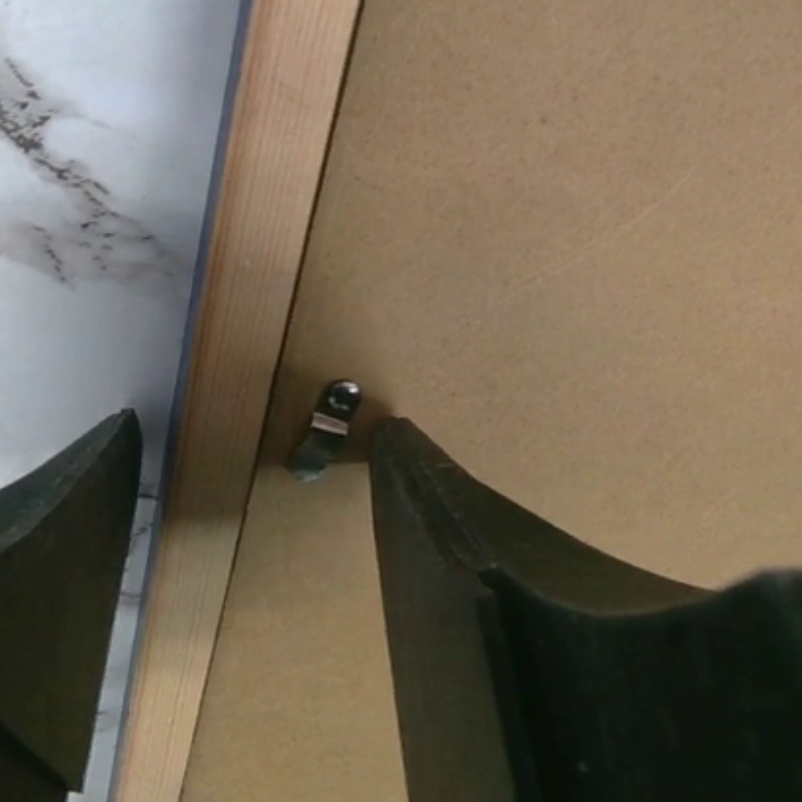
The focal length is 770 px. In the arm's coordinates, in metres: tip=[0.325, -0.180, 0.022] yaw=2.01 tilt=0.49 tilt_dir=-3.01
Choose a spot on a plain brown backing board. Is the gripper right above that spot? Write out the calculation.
Plain brown backing board: at (610, 224)
Where the gripper would land: (258, 437)
Offset right in the image ≈ 0.067 m
Offset up in the image ≈ 0.041 m
Image right, in the arm's axes = (cos(yaw), sin(yaw)) = (cos(2.01), sin(2.01)) = (-0.425, 0.905)
Image up, in the arm's axes = (-sin(yaw), cos(yaw)) = (-0.905, -0.425)
Move = offset right × image right + offset up × image up = 0.067 × (-0.425, 0.905) + 0.041 × (-0.905, -0.425) = (-0.066, 0.043) m
New position = tip + move = (0.325, -0.180) + (-0.066, 0.043) = (0.259, -0.137) m
Length of the move = √((-0.066)² + 0.043²) = 0.079 m
Lined up (within 0.02 m)? 0.079 ≥ 0.02, so no
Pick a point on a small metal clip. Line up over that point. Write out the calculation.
Small metal clip: at (336, 408)
Where the gripper would land: (258, 437)
Offset right in the image ≈ 0.016 m
Offset up in the image ≈ 0.006 m
Image right, in the arm's axes = (cos(yaw), sin(yaw)) = (cos(2.01), sin(2.01)) = (-0.425, 0.905)
Image up, in the arm's axes = (-sin(yaw), cos(yaw)) = (-0.905, -0.425)
Move = offset right × image right + offset up × image up = 0.016 × (-0.425, 0.905) + 0.006 × (-0.905, -0.425) = (-0.012, 0.012) m
New position = tip + move = (0.325, -0.180) + (-0.012, 0.012) = (0.313, -0.168) m
Length of the move = √((-0.012)² + 0.012²) = 0.017 m
Lined up already (within 0.02 m)? 0.017 < 0.02, so yes
